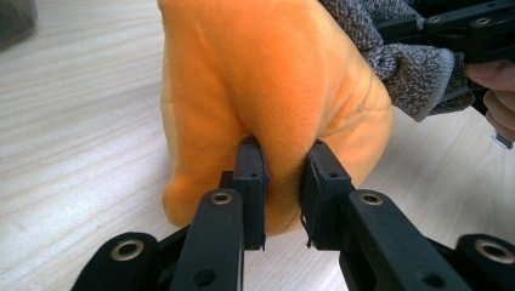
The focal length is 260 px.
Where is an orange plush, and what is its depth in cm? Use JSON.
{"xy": [271, 79], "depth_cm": 8.4}
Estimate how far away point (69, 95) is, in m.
0.164
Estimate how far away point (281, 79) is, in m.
0.084
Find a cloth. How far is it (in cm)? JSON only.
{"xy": [419, 70], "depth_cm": 14.2}
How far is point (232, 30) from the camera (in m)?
0.098
